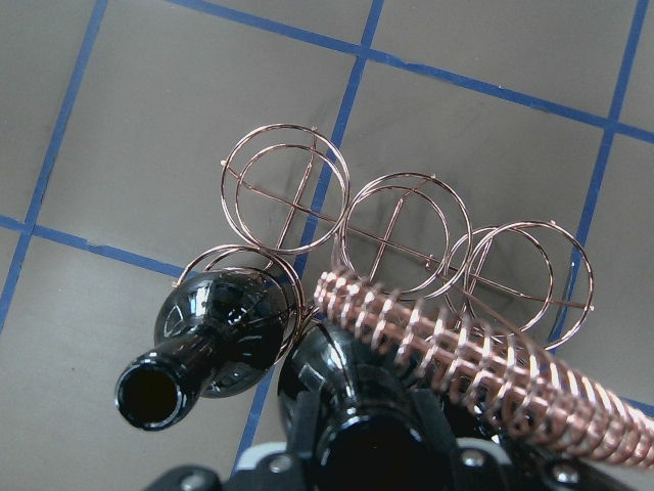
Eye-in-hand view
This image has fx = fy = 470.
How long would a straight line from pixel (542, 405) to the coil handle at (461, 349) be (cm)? 2.6
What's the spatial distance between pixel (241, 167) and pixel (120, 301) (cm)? 16.3
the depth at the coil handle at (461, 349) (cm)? 11.7
